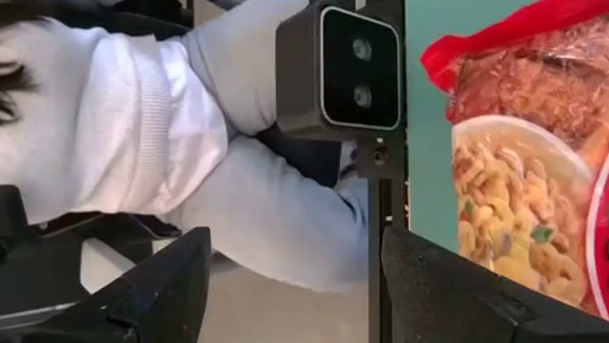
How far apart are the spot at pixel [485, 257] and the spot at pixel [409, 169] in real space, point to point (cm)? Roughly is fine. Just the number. 6
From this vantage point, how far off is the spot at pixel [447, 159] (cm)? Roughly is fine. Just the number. 16
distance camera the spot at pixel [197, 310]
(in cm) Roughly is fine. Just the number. 8
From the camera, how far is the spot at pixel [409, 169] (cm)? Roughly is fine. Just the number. 17
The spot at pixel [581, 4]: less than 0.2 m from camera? yes
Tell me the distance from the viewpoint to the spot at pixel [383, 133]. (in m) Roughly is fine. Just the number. 0.16
